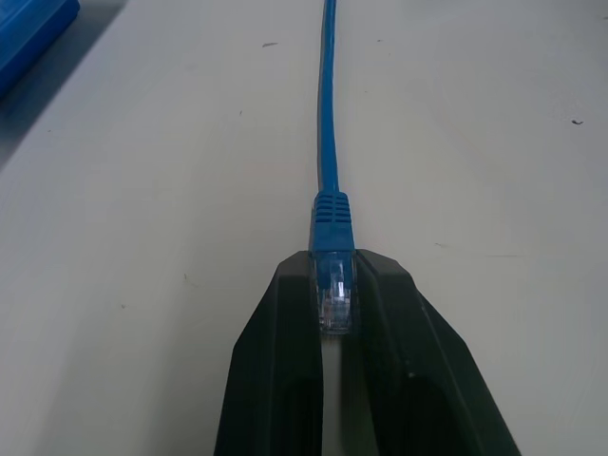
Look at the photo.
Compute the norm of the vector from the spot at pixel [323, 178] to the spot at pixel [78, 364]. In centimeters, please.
My estimate is 8.2 cm.
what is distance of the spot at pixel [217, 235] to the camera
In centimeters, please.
11.0 cm, roughly.
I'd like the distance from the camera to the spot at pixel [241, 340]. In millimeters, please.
I'd say 67 mm.
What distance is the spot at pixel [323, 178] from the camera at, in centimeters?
Depth: 11.4 cm.
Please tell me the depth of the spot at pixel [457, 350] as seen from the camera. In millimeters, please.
64 mm or so.
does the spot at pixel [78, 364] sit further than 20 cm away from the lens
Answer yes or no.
No.
